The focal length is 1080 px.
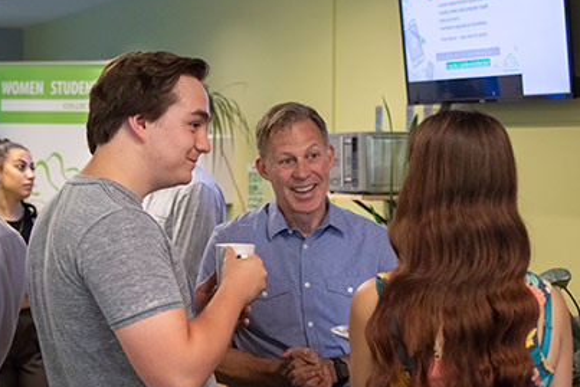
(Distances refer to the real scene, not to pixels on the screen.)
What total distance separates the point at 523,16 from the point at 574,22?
0.67 feet

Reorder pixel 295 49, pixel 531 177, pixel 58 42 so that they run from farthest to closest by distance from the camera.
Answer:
1. pixel 58 42
2. pixel 295 49
3. pixel 531 177

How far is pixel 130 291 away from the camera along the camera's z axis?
1.69 metres

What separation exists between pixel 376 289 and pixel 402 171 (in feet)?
10.4

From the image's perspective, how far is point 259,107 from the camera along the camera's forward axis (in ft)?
21.9

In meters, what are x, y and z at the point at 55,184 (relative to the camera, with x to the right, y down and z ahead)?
(-1.46, -0.05, 6.75)

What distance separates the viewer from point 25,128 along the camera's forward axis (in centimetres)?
694

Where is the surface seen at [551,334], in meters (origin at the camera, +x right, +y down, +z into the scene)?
(0.44, 0.24, 1.81)

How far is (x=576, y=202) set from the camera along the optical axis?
171 inches

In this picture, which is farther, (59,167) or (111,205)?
(59,167)

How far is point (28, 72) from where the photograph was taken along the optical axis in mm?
6927

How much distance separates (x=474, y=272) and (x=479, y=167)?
0.17 m

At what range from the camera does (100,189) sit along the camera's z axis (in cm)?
179

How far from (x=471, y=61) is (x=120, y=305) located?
3.18m

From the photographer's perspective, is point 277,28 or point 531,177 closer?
point 531,177

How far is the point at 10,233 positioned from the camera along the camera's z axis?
2425mm

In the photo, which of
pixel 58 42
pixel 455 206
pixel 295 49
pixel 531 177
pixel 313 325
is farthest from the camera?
pixel 58 42

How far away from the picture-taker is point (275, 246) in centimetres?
271

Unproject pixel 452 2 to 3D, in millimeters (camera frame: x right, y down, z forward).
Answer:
(692, -814, 4607)

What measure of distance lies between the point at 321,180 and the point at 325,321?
35cm

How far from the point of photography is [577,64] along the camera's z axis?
4279mm

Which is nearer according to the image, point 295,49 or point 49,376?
point 49,376

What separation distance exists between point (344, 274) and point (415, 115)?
2.63m
